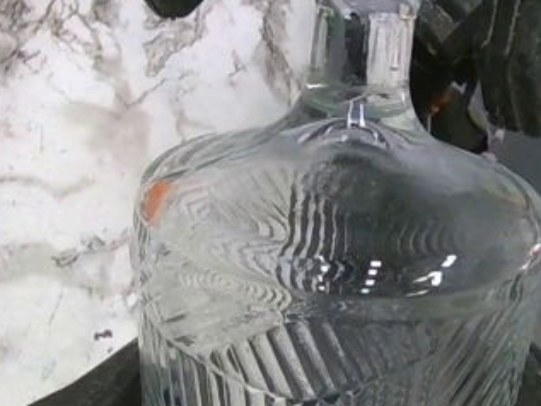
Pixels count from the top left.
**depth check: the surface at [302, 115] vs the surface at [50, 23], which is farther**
the surface at [50, 23]

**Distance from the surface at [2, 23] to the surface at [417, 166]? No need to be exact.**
approximately 41cm

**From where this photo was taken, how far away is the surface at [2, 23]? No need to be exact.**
approximately 44cm

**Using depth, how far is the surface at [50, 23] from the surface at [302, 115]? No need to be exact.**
approximately 39cm

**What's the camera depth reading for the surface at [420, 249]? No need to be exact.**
approximately 8cm

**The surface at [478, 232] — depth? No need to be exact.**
approximately 9cm

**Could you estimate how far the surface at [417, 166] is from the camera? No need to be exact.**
approximately 9cm

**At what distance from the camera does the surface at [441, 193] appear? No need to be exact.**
approximately 9cm

